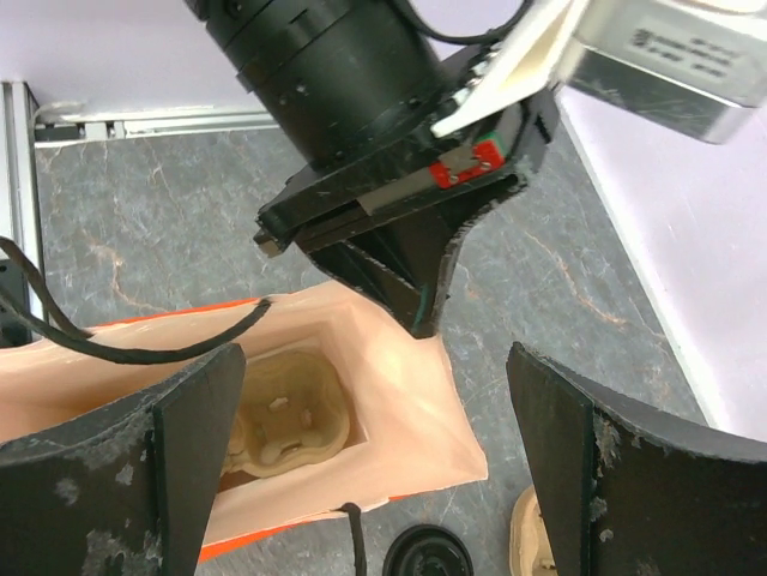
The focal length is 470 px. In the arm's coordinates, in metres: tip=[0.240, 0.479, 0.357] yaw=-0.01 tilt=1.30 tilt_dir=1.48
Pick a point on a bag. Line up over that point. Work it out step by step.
Bag: pixel (396, 383)
Spot straight below the gripper: (279, 451)
Gap right in the picture ≈ 0.047 m
Gap up in the picture ≈ 0.020 m
Picture right, in the arm's axes = (cos(yaw), sin(yaw)) = (cos(-0.01), sin(-0.01)) = (1.000, -0.010)
Picture up, in the arm's axes = (-sin(yaw), cos(yaw)) = (0.010, 1.000)
Move = gap right × picture right + gap up × picture up = 0.047 × (1.000, -0.010) + 0.020 × (0.010, 1.000) = (0.047, 0.020) m
Target = tip + move = (0.240, 0.479) + (0.047, 0.020) = (0.287, 0.499) m
Length of the move = √(0.047² + 0.020²) = 0.051 m
Lined up before the move (within 0.02 m)? 0.051 ≥ 0.02, so no
